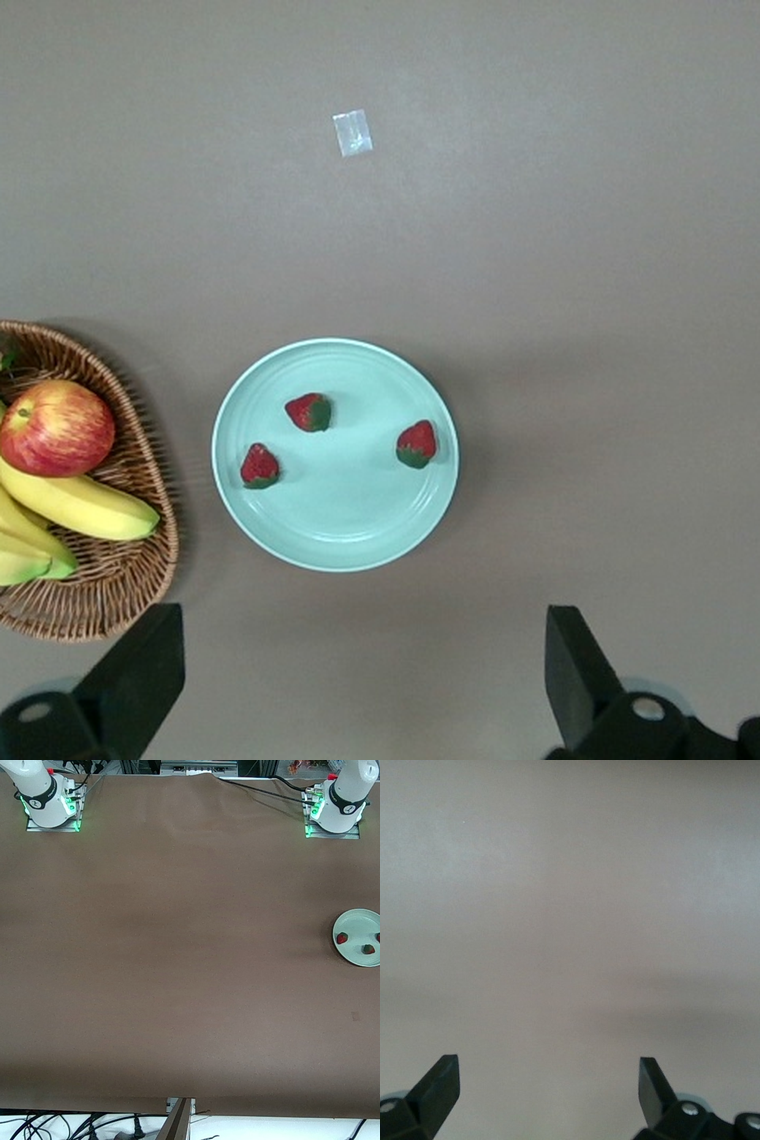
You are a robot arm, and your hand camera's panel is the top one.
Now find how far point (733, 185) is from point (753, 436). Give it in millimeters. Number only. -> 204
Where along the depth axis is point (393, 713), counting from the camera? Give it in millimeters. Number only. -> 574
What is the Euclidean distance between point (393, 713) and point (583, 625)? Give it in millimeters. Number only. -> 511
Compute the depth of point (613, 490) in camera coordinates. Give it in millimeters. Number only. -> 513
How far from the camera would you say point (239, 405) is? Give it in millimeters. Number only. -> 501
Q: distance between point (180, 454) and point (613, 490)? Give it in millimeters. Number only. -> 371
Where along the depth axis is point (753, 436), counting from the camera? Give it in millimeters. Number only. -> 496
